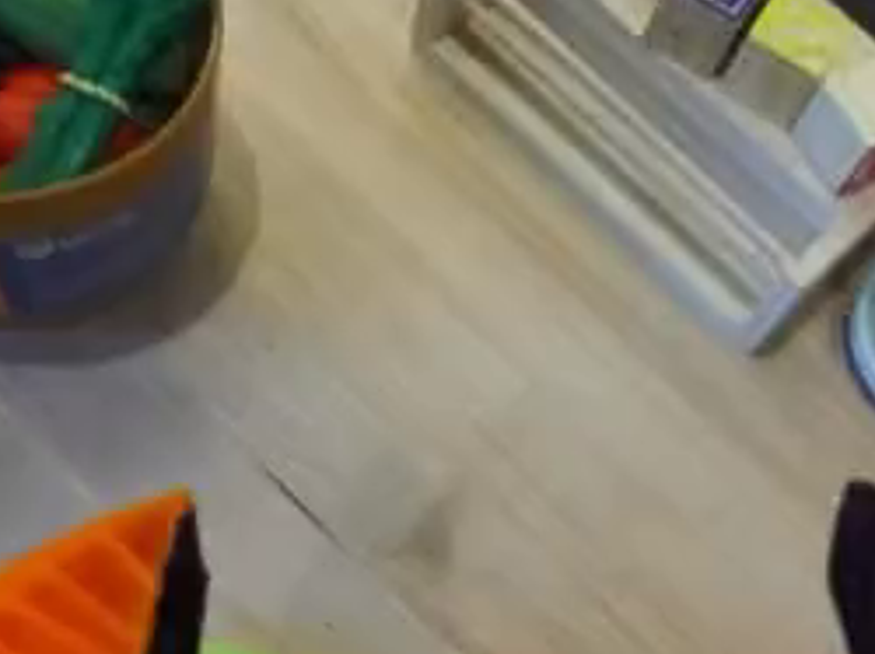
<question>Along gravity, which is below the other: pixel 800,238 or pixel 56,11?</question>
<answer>Pixel 800,238</answer>
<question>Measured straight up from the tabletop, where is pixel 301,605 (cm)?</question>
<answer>0.0 centimeters</answer>
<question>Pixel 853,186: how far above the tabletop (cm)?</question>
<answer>5.6 centimeters</answer>
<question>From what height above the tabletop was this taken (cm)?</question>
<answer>40.4 centimeters</answer>
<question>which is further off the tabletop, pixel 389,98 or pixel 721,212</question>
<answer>Pixel 721,212</answer>
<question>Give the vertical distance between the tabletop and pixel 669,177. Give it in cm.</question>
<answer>2.6 centimeters</answer>
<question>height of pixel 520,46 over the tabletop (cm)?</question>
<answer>2.6 centimeters</answer>
